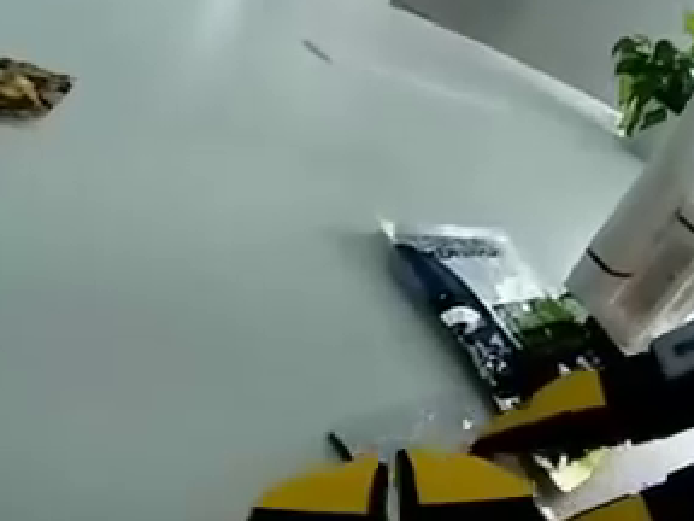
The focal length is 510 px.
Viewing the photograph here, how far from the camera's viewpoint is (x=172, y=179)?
0.222m

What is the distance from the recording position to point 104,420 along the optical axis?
12.5 cm

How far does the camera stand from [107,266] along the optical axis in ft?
0.549

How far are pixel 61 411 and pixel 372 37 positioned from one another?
66.0cm

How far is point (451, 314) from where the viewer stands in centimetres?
22.4

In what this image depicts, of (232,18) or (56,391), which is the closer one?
(56,391)

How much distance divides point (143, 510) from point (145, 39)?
1.116ft

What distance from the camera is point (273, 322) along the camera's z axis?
183 mm

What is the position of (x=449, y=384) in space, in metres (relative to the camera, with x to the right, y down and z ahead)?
(0.039, 0.049, 0.192)

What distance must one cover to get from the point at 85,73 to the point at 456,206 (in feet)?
0.826

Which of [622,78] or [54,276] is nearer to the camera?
[54,276]

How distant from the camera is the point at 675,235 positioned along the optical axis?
23.7cm

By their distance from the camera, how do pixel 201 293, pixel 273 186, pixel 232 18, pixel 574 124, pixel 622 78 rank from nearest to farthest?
pixel 201 293
pixel 273 186
pixel 232 18
pixel 574 124
pixel 622 78

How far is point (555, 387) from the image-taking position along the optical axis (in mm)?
164

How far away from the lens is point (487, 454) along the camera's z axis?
166 mm

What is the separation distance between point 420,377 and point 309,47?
16.24 inches

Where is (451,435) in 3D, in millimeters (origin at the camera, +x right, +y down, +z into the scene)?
(36, 63, 172)
